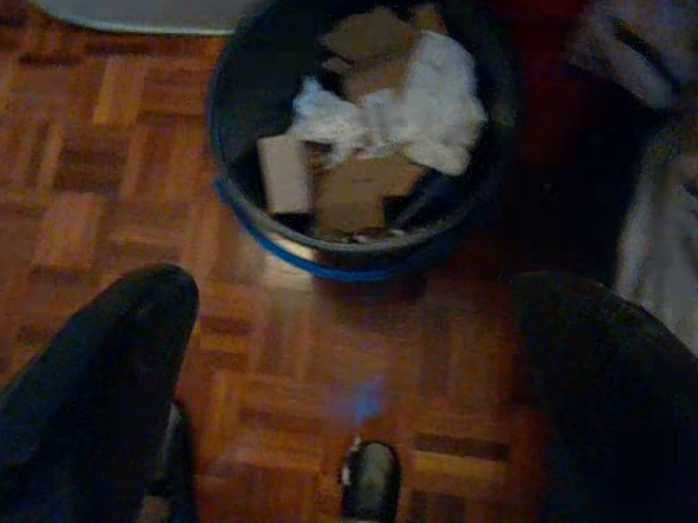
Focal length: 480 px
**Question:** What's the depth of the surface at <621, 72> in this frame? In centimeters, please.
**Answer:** 40.7

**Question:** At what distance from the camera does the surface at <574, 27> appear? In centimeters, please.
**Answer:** 44.0

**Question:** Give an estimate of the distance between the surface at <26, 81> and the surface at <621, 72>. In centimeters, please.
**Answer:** 90.7

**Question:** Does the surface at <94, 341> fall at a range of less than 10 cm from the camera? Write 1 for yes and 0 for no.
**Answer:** 1

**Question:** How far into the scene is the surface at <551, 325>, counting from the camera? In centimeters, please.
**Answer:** 8.6

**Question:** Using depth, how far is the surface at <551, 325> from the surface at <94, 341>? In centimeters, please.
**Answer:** 7.5

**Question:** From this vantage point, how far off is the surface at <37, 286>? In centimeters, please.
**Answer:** 73.5

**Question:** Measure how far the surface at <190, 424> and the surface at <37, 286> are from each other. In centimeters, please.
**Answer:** 33.3

